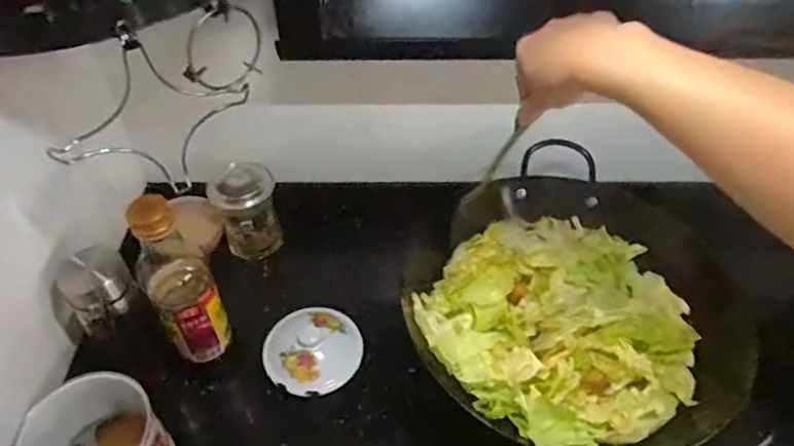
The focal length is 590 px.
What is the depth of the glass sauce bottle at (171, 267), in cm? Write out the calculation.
Edges: (133, 201), (221, 356)
Physical size ≈ 19.2 cm
Size in pixels = √((221 - 133)² + (356 - 201)²) = 178 px
Depth = focal length · physical size / size in pixels = 590 · 19.2 / 178 = 63.6 cm
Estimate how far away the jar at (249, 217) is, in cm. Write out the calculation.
Edges: (230, 164), (269, 255)
Physical size ≈ 13.7 cm
Size in pixels = √((269 - 230)² + (255 - 164)²) = 99 px
Depth = focal length · physical size / size in pixels = 590 · 13.7 / 99 = 81.6 cm
